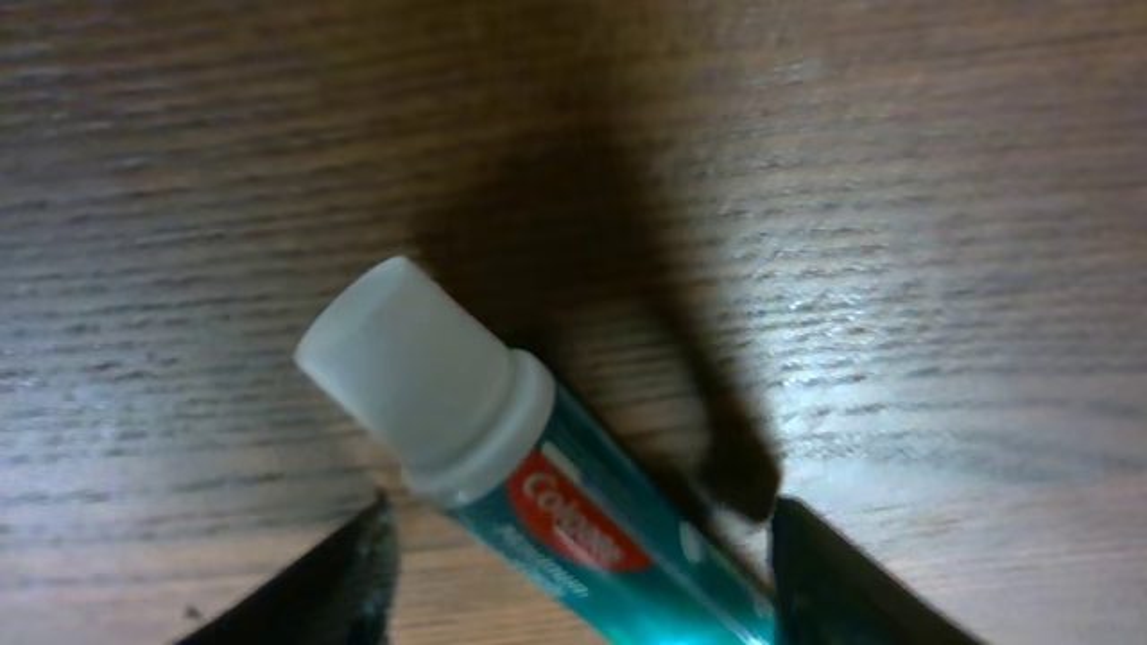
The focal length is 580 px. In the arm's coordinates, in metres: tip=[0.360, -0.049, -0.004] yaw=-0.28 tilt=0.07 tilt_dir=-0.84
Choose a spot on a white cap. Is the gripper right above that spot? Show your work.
White cap: at (396, 352)
Where the gripper would land: (567, 533)
Error right in the image ≈ -0.018 m
Error up in the image ≈ 0.044 m
Image right, in the arm's axes = (cos(yaw), sin(yaw)) = (cos(-0.28), sin(-0.28)) = (0.961, -0.276)
Image up, in the arm's axes = (-sin(yaw), cos(yaw)) = (0.276, 0.961)
Move = error right × image right + error up × image up = -0.018 × (0.961, -0.276) + 0.044 × (0.276, 0.961) = (-0.005, 0.047) m
New position = tip + move = (0.360, -0.049) + (-0.005, 0.047) = (0.355, -0.002) m
Length of the move = √((-0.005)² + 0.047²) = 0.047 m
Lined up (within 0.02 m)? 0.047 ≥ 0.02, so no
